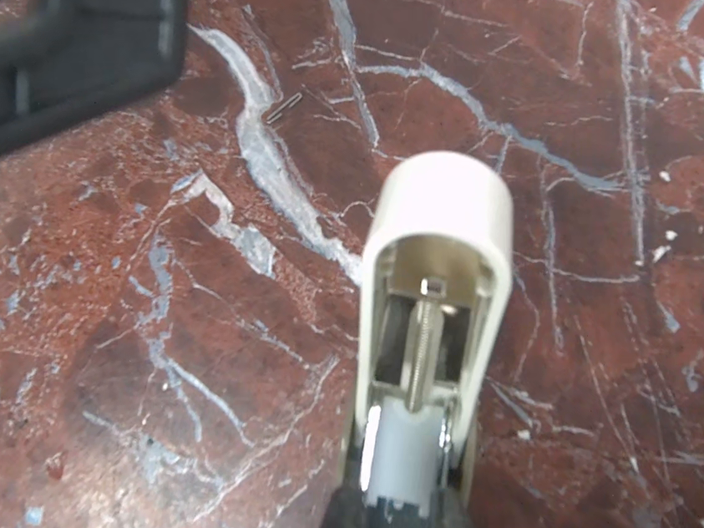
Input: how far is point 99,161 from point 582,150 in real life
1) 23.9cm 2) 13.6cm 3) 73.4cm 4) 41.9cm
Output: 2
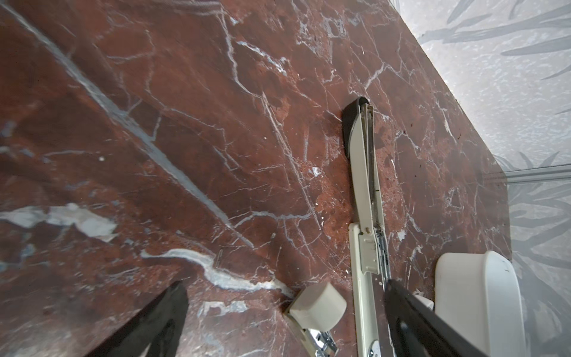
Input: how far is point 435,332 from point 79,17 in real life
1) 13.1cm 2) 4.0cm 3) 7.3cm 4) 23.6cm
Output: 4
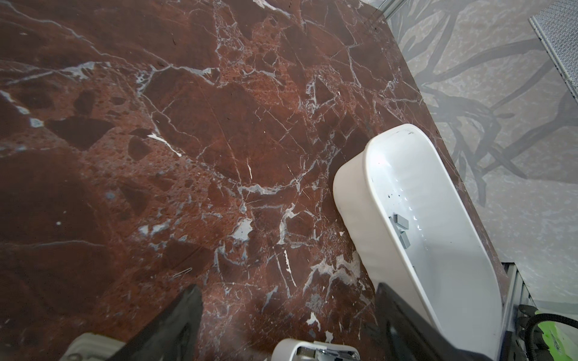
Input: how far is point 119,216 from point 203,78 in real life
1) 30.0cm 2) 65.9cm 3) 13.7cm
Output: 3
